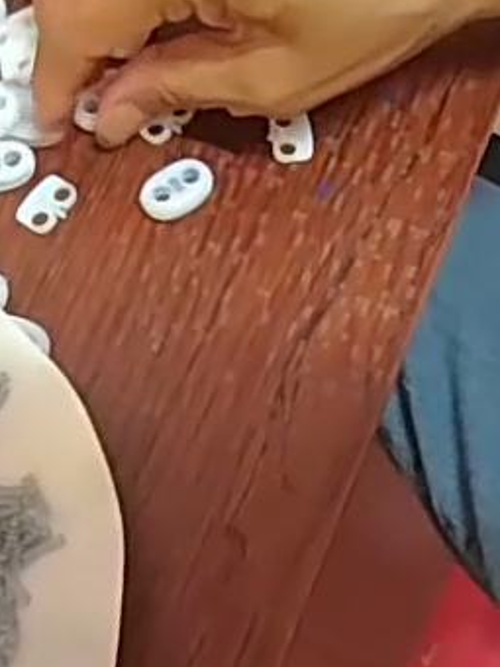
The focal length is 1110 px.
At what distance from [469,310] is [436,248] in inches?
5.64

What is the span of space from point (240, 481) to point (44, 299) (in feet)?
0.265

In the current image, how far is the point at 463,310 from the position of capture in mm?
467

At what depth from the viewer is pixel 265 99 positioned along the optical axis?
31.0 centimetres

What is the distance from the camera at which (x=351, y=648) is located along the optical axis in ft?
2.503

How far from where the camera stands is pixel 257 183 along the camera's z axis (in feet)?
1.107

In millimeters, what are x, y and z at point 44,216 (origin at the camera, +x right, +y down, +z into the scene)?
(-62, -35, 333)

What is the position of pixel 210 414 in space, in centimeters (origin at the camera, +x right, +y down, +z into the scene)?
(-1.1, 2.3, 30.9)

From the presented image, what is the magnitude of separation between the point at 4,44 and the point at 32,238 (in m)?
0.066

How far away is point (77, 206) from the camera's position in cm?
33.5

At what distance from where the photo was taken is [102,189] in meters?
0.337

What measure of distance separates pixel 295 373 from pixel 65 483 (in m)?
0.073

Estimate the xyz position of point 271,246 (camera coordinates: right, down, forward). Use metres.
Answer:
(0.006, -0.026, 0.333)

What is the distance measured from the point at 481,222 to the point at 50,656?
290 mm

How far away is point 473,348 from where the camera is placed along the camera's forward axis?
0.462m

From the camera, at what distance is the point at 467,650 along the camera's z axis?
0.504 meters

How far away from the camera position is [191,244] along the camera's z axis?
1.090ft
